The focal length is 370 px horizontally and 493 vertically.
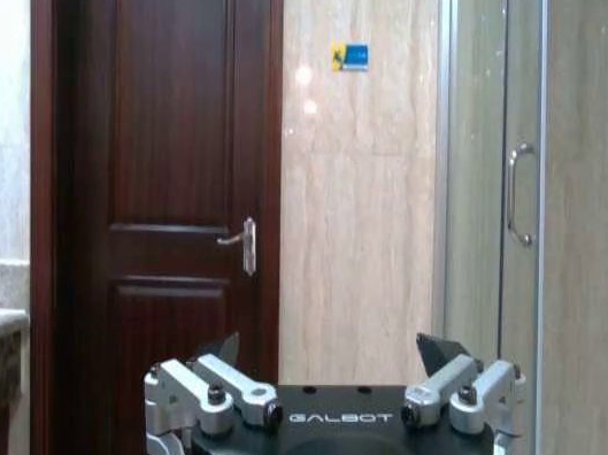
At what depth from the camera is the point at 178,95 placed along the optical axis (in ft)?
4.37

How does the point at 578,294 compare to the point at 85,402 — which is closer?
the point at 578,294

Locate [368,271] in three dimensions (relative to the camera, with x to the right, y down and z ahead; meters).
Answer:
(0.212, 0.107, 1.225)

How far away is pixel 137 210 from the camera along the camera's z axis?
4.399 ft

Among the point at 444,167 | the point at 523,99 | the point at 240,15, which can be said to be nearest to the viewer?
the point at 523,99

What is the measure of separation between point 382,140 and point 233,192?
532mm

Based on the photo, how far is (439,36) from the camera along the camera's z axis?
3.933 ft

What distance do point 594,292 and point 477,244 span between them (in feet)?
1.74

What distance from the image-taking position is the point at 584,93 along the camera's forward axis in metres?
1.18

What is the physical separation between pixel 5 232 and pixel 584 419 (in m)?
1.98

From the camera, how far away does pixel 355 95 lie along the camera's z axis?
1.22 m

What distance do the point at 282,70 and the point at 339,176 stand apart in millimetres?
318

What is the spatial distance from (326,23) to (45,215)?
1038 mm

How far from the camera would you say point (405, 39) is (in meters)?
1.22

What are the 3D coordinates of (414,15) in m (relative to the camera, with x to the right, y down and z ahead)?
(0.364, -0.524, 1.212)

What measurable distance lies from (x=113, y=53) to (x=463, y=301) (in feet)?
4.35

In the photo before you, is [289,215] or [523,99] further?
[289,215]

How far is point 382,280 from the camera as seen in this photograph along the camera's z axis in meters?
1.22

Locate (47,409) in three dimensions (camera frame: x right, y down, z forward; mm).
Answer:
(-856, 456, 1260)

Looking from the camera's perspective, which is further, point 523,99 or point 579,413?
point 579,413

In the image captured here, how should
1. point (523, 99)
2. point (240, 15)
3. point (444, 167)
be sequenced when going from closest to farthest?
point (523, 99), point (444, 167), point (240, 15)

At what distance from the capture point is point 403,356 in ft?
4.01

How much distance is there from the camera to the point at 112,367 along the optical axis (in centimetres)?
135.6
